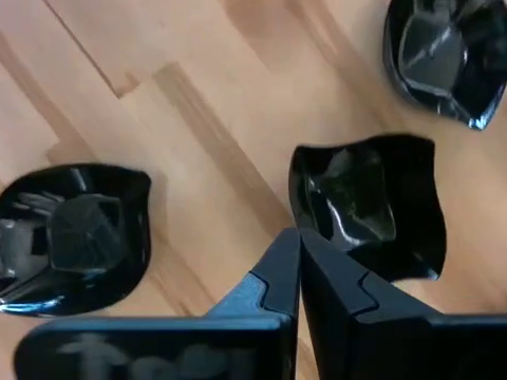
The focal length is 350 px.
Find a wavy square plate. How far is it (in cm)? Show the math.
Position in the image: (371, 206)
Opposite edges: (296, 221), (439, 203)
Size in pixels = sqrt((439 - 296)^2 + (221 - 203)^2) = 144 px
Actual size ≈ 8.7 cm
Depth = focal length * actual size / size in pixels = 350 * 8.7 / 144 = 21.1 cm
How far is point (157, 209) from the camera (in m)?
0.218
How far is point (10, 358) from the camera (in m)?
0.213
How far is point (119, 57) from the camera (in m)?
0.214
